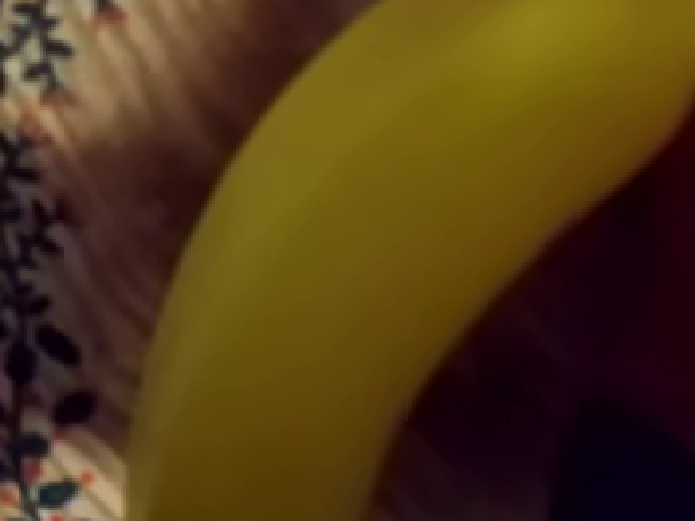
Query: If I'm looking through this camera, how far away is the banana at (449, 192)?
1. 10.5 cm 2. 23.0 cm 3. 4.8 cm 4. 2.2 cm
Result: 1. 10.5 cm
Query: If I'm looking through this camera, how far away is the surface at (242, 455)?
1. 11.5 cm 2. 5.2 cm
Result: 1. 11.5 cm
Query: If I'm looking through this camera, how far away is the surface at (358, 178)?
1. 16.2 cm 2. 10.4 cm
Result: 2. 10.4 cm
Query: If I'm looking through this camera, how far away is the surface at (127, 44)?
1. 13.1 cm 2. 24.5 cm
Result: 1. 13.1 cm
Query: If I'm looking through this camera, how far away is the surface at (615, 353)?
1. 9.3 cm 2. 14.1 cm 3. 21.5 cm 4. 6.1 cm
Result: 2. 14.1 cm
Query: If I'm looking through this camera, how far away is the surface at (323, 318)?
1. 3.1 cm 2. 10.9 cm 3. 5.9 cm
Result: 2. 10.9 cm
